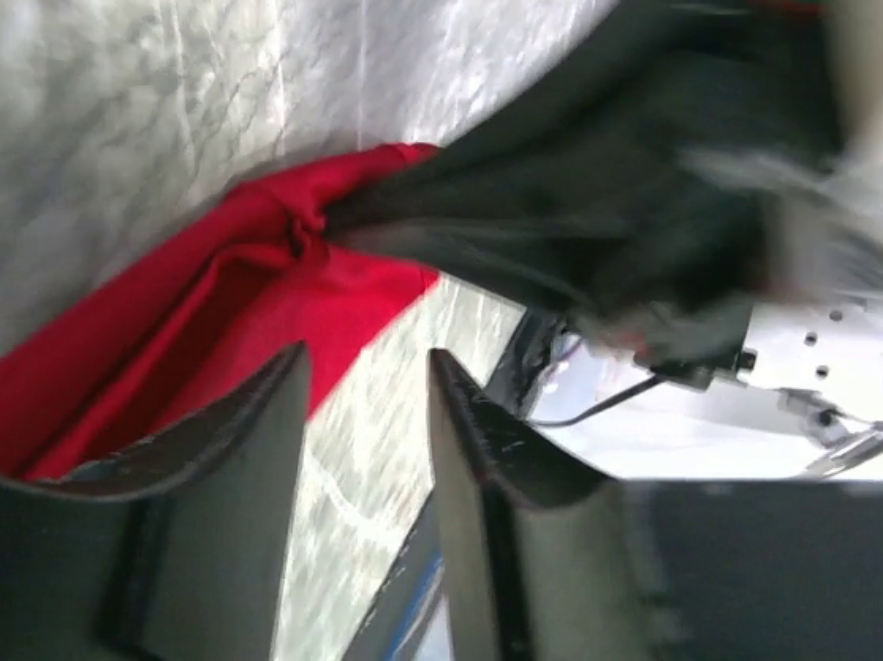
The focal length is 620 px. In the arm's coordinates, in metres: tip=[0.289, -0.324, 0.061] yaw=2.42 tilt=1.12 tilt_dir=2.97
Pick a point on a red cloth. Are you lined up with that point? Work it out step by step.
Red cloth: pixel (250, 282)
Spot straight below the gripper: (253, 325)
Gap right in the image ~ 0.003 m
Gap up in the image ~ 0.010 m
Image right, in the arm's axes = (cos(yaw), sin(yaw)) = (cos(2.42), sin(2.42)) = (-0.751, 0.661)
Image up, in the arm's axes = (-sin(yaw), cos(yaw)) = (-0.661, -0.751)
Move = gap right * image right + gap up * image up = 0.003 * (-0.751, 0.661) + 0.010 * (-0.661, -0.751) = (-0.009, -0.006) m
Goal = tip + move = (0.289, -0.324) + (-0.009, -0.006) = (0.280, -0.330) m
Length of the move = sqrt((-0.009)**2 + (-0.006)**2) = 0.011 m
Lined up (within 0.02 m)? 0.011 < 0.02, so yes
